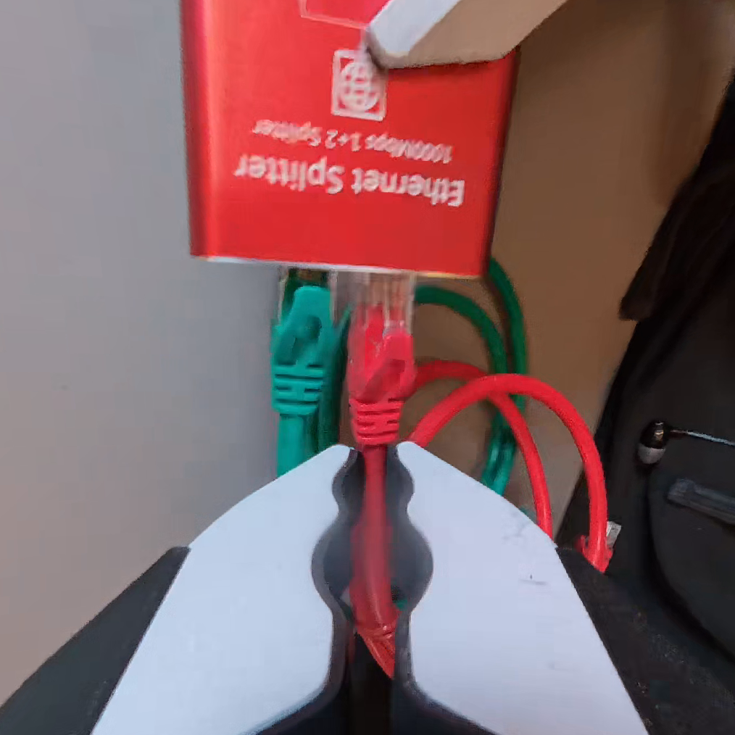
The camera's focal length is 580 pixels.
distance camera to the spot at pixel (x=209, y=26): 9.9 cm
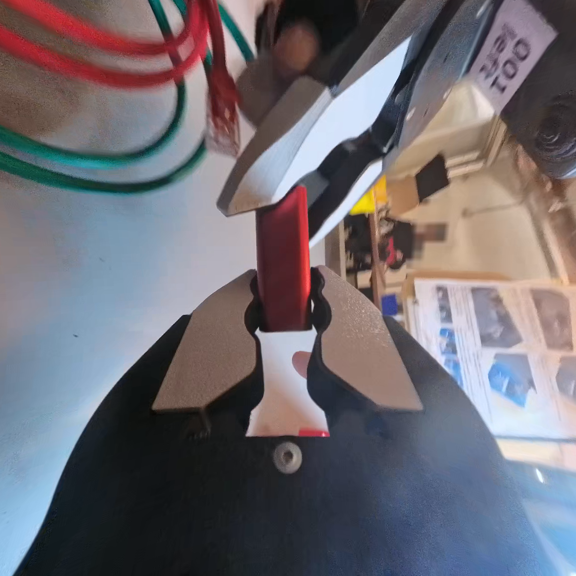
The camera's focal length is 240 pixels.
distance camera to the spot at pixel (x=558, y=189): 304.9 cm
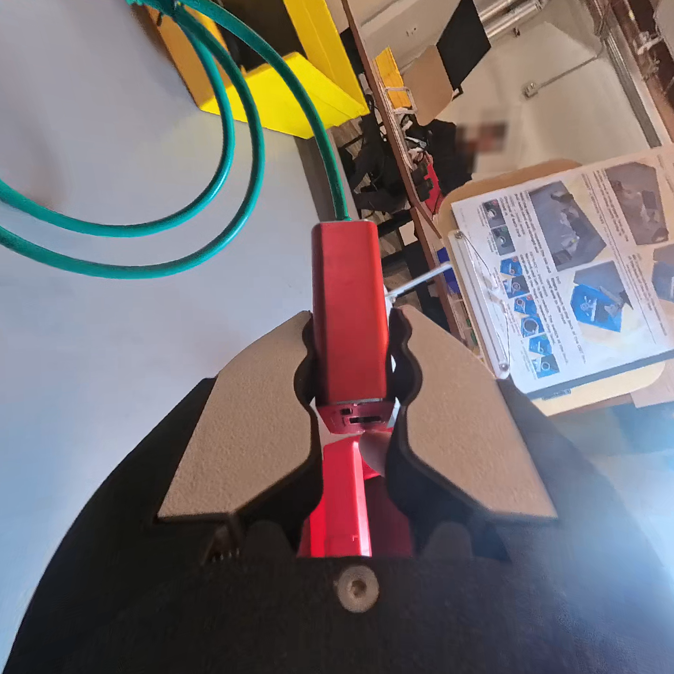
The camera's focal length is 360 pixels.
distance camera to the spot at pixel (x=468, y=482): 6.6 cm
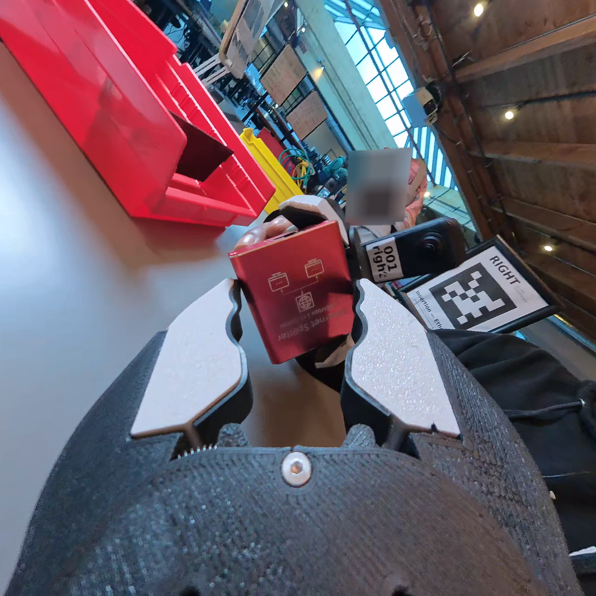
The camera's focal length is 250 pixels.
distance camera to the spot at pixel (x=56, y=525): 4.5 cm
